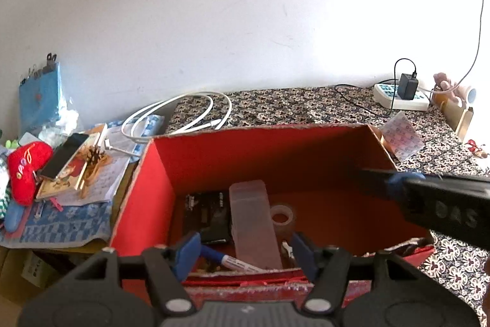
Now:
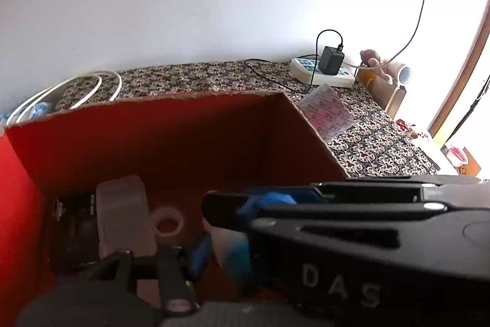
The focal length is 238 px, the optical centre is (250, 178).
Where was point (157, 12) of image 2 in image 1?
[256, 43]
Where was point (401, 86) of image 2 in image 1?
[470, 108]
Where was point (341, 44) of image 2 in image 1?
[415, 72]
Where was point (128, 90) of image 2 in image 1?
[238, 111]
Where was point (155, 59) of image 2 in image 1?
[257, 83]
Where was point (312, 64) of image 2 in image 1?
[392, 89]
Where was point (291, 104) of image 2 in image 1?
[373, 135]
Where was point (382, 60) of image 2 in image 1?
[453, 83]
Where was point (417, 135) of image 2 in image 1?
[487, 155]
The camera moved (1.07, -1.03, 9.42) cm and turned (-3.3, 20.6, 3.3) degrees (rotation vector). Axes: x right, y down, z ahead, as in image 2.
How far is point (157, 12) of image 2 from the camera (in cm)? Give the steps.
Same point in image 1: (256, 43)
Lens distortion: too large to triangulate
Estimated depth ≈ 40.1 cm
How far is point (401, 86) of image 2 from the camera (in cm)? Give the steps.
Same point in image 1: (470, 108)
Lens distortion: too large to triangulate
Estimated depth ≈ 54.5 cm
